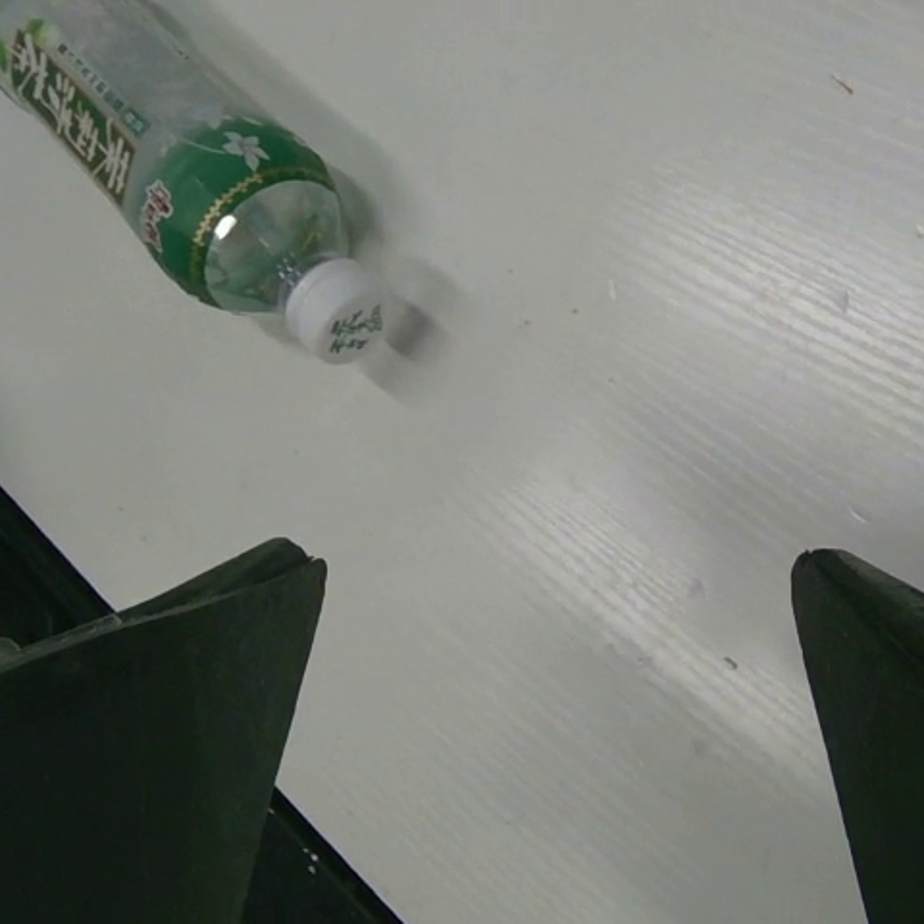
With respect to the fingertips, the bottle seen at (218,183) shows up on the left side of the frame.
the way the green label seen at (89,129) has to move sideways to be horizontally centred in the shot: right.
